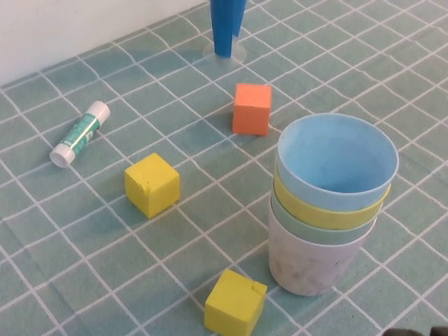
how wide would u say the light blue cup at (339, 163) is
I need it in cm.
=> 7.4 centimeters
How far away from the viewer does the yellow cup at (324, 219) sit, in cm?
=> 35.5 centimeters
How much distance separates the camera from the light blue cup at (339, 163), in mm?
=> 392 millimeters
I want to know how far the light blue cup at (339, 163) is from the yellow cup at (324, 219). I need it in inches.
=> 2.2 inches
